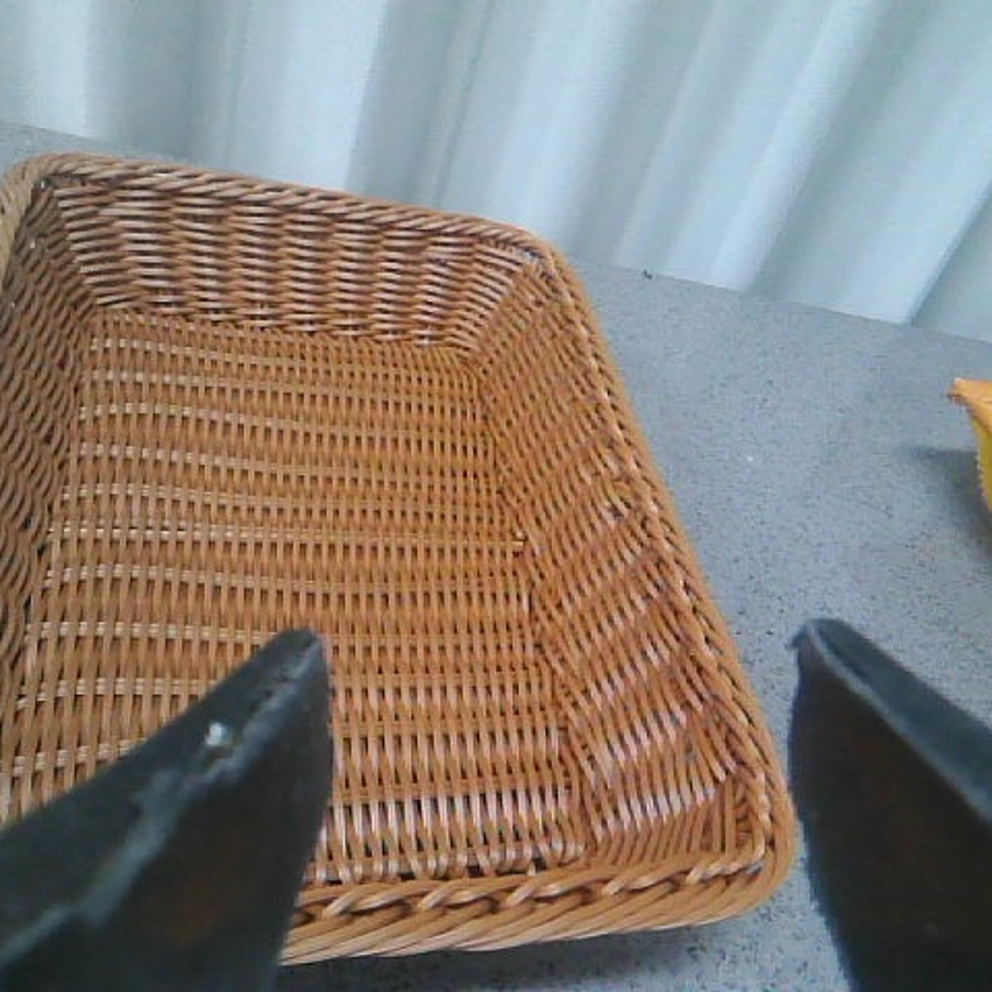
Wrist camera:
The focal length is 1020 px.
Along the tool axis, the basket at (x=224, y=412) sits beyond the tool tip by 28.8 centimetres.
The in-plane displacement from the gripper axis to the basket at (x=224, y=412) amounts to 12.8 centimetres left and 5.4 centimetres down.
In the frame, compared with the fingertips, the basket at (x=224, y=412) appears higher.
